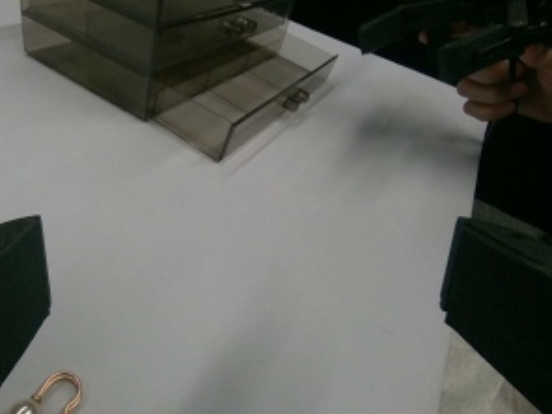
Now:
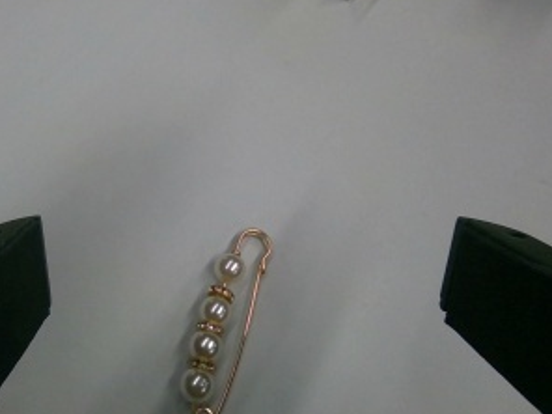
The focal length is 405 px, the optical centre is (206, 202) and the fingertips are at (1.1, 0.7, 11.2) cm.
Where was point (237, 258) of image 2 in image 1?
[34, 404]
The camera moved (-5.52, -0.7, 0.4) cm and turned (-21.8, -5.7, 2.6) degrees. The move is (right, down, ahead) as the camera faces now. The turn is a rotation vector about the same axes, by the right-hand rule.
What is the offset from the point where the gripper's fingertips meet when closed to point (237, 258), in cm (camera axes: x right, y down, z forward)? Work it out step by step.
Match in image 1: (34, 404)
Lens distortion: small
With the camera's turn undone = (34, 404) rotated by (21.8, 5.7, -2.6) degrees = (100, 237)
Parallax in x = 100 - 237 = -137 px
Pixels from centre = 100 - 206 = -106 px
Depth = (focal length * move right - pixels from centre * move ahead) / parallax = (405 * (-5.52) - (-106) * 0.4) / (-137) = (-2235.6 - (-42.4)) / (-137) = -2193.2 / (-137) = 16.0 cm
Right of the camera = (x - centre x) * depth / focal length = (237 - 206) * 16.0 / 405 = 1.2 cm
Down from the camera = (y - centre y) * depth / focal length = (258 - 202) * 16.0 / 405 = 2.2 cm
From the fingertips = (right, down, depth) - fingertips = (1.2, 2.2, 16.0) - (1.1, 0.7, 11.2) = (0.1, 1.5, 4.8) cm
If I closed now, would that point be between the fingertips? no
